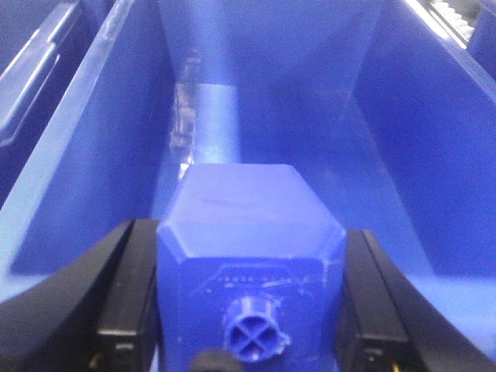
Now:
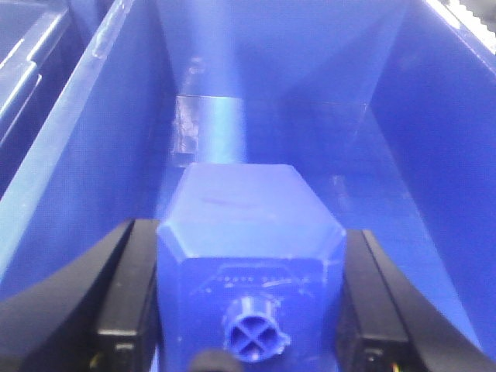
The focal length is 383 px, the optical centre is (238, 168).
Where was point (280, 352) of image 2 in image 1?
moved
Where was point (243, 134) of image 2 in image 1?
[236, 118]
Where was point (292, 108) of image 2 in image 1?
[281, 95]
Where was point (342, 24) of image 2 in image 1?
[325, 17]
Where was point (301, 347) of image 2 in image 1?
moved
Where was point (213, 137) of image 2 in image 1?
[209, 120]
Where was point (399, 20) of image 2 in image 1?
[377, 13]
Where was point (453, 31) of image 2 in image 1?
[421, 21]
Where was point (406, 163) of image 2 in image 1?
[382, 141]
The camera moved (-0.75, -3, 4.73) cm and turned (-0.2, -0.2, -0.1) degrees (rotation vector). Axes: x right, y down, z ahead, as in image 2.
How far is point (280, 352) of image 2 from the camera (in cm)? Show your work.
Match in image 1: it moved, so can't triangulate
Estimated depth ≈ 8.3 cm
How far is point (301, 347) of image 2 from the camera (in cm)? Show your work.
Match in image 1: it moved, so can't triangulate
Estimated depth ≈ 8.6 cm
